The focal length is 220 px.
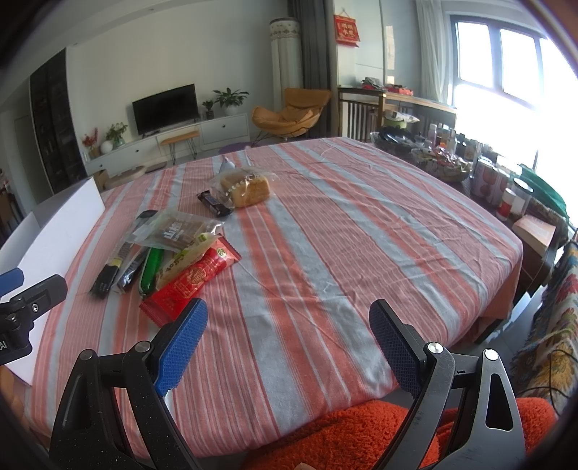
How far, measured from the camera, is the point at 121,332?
19.7 cm

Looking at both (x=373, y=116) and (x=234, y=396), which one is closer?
(x=234, y=396)

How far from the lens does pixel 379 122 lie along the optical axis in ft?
5.628

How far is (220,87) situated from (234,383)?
317.0cm

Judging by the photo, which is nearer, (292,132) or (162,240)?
(162,240)

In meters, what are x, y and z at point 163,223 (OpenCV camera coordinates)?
(-0.195, -0.024, 0.316)

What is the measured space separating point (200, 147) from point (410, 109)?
2.976 meters

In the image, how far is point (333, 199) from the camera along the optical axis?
404 millimetres

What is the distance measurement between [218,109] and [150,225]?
9.358 feet

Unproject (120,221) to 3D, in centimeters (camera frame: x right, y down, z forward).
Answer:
(-37.5, -4.1, 40.3)

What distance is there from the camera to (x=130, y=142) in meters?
2.203

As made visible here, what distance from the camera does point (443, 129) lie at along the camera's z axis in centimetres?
80.8

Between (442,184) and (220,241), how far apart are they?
0.539 m

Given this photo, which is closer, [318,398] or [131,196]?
[318,398]

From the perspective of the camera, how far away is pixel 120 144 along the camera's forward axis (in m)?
2.185

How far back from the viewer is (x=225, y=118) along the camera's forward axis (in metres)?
2.511

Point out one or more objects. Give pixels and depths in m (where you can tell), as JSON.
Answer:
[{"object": "red packet", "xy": [192, 286], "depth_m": 0.227}, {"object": "orange fuzzy cushion", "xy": [361, 434]}, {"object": "small dark chocolate bar", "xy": [213, 203], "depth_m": 0.383}]

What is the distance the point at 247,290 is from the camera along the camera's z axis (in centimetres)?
25.1
